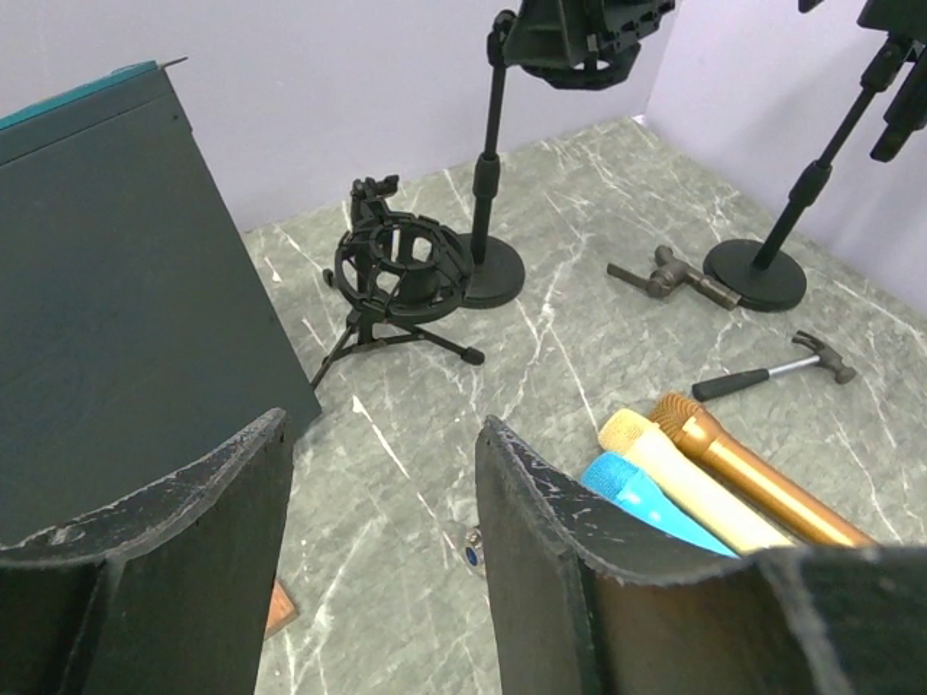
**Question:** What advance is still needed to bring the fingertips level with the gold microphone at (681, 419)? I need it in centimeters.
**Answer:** 21.0 centimeters forward.

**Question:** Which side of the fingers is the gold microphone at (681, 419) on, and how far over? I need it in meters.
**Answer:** That's 0.234 meters to the right.

